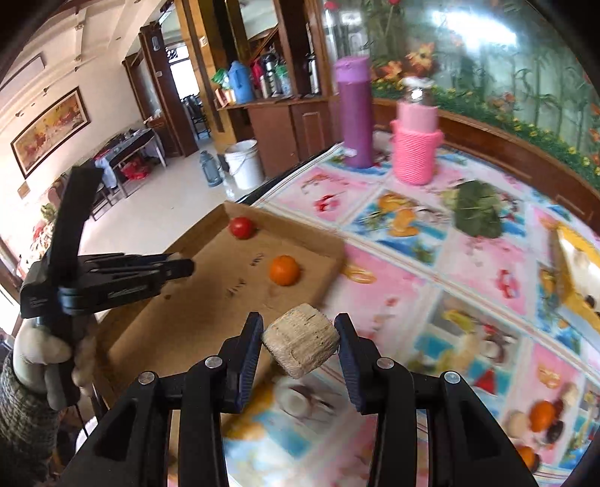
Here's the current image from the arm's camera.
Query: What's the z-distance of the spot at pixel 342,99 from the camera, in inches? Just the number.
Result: 13.0
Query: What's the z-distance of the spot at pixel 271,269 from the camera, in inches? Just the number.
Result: 9.7
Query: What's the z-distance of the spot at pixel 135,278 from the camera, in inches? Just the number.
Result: 5.3
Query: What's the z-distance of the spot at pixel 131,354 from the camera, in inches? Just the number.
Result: 8.5
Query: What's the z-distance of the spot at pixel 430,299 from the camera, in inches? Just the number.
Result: 8.4
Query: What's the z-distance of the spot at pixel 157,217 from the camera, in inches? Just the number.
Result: 78.1
